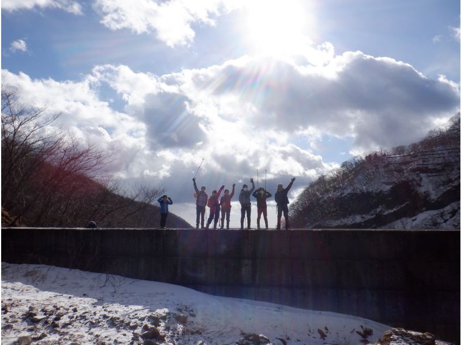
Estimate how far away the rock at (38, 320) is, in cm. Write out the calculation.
Opposite edges: (30, 319), (45, 319)
Physical span ≈ 27.0 cm
Span in pixels = 45 − 30 = 15 px
Focal length ≈ 350 px
Distance from the camera = focal length × physical span / span in pixels = 350 × 27.0 / 15 = 630.0 cm
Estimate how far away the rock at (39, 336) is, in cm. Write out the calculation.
Opposite edges: (32, 340), (47, 333)
Physical span ≈ 27.7 cm
Span in pixels = √((47 − 32)² + (340 − 333)²) = 17 px
Distance from the camera = focal length × physical span / span in pixels = 350 × 27.7 / 17 = 570.3 cm
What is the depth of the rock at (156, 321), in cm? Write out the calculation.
Opposite edges: (147, 320), (163, 320)
Physical span ≈ 31.0 cm
Span in pixels = 163 − 147 = 16 px
Distance from the camera = focal length × physical span / span in pixels = 350 × 31.0 / 16 = 678.1 cm
